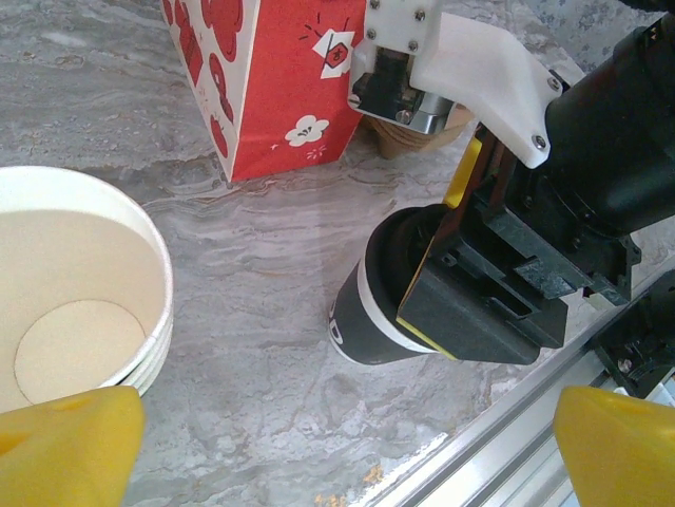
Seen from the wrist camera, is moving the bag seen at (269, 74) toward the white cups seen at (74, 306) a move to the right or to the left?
left
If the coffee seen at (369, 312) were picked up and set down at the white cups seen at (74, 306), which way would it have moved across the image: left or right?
left
